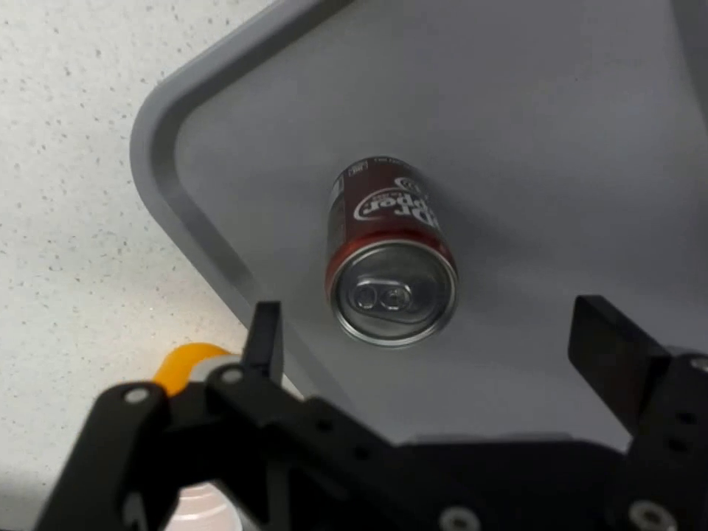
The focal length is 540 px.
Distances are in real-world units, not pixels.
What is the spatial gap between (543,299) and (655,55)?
0.150m

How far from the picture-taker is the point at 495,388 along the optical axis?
39.0 centimetres

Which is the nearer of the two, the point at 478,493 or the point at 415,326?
the point at 478,493

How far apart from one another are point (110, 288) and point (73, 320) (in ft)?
0.129

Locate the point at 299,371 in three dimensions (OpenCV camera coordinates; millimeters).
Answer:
(-38, 72, 365)

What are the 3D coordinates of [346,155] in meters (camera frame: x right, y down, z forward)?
(-0.004, -0.062, 0.306)

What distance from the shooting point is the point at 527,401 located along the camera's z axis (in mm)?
397

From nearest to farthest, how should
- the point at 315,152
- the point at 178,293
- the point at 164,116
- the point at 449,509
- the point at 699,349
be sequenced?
the point at 449,509
the point at 164,116
the point at 315,152
the point at 178,293
the point at 699,349

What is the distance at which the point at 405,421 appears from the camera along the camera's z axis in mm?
404

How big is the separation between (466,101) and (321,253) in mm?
121

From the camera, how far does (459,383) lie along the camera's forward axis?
38.8 centimetres

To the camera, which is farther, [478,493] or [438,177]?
[438,177]

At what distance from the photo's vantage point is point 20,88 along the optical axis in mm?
283

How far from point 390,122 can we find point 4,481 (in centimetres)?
42.0

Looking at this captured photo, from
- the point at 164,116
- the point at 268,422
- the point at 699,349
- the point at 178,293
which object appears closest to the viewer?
the point at 268,422

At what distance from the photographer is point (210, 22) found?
272mm

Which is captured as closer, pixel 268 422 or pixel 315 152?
pixel 268 422

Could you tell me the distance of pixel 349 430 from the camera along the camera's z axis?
91mm

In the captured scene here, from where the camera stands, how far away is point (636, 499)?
7.5 centimetres

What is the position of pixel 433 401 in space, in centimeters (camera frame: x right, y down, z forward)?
(5.7, 9.9, 39.5)

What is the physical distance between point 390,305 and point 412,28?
145 millimetres

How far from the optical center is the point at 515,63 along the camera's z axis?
0.935ft
